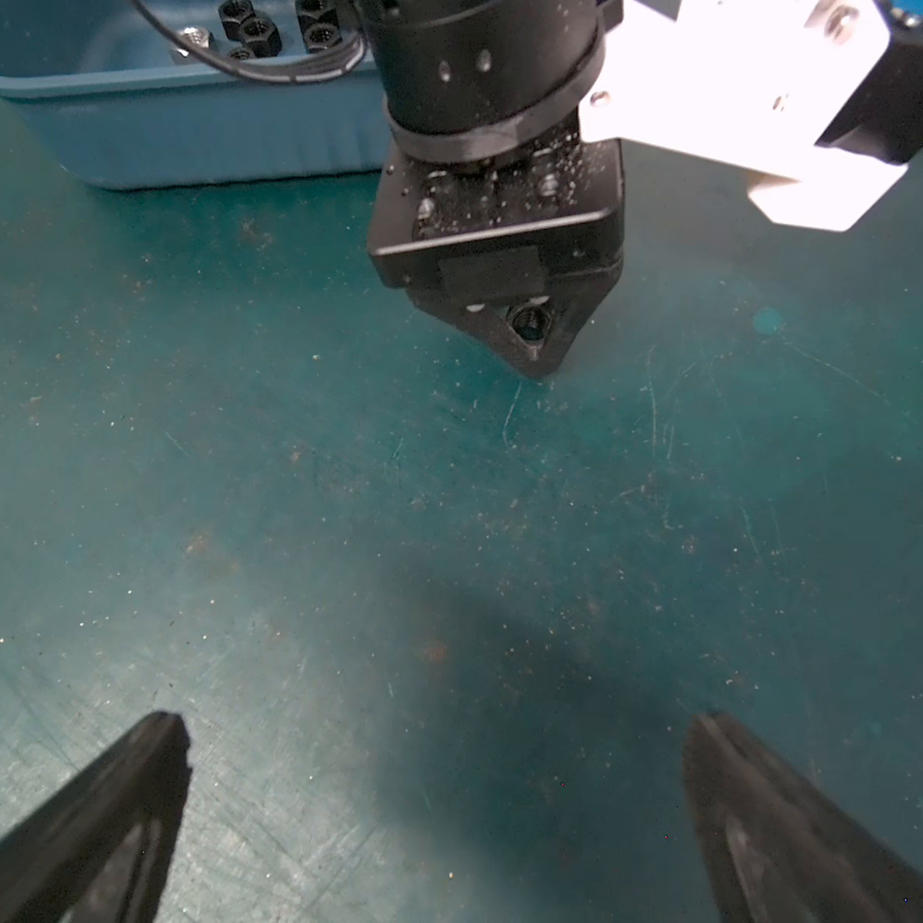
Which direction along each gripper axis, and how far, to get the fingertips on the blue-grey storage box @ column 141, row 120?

Left by 13 centimeters; up by 11 centimeters; forward by 21 centimeters.

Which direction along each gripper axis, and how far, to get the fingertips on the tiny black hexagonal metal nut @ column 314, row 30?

Left by 7 centimeters; up by 16 centimeters; forward by 31 centimeters.

